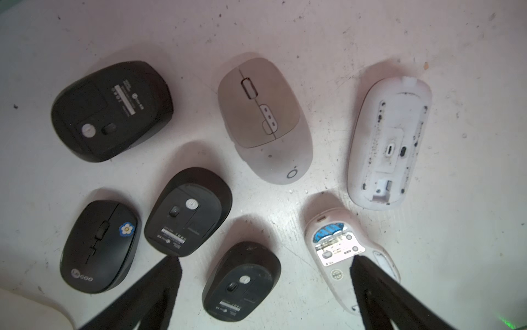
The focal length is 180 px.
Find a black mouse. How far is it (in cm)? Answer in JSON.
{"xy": [242, 279], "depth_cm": 17.6}
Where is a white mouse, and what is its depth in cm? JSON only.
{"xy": [334, 251], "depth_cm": 17.7}
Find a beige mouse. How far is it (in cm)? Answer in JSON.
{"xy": [262, 120], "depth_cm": 15.3}
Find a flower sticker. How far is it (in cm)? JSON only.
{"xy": [127, 229], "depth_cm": 17.9}
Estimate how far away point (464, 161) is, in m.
0.185
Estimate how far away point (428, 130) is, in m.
0.180
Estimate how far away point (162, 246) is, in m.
0.174
